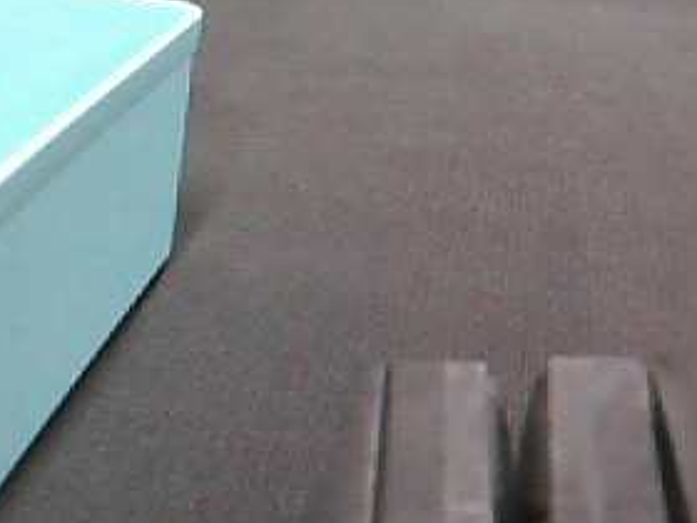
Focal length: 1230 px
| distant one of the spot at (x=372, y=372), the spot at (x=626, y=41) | The spot at (x=626, y=41). |
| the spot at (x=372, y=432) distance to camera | 10.2cm. |
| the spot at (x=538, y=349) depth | 44.8cm. |
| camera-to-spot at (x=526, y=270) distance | 50.2cm. |
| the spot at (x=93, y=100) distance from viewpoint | 37.3cm. |
